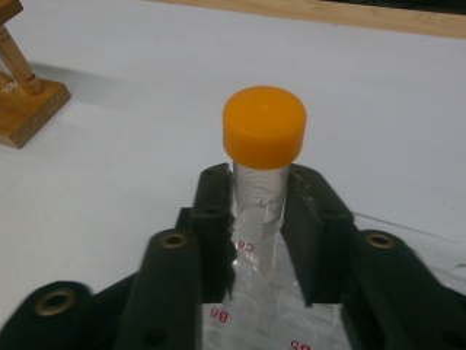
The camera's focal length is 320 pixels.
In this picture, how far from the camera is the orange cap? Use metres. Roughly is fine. 0.06 m
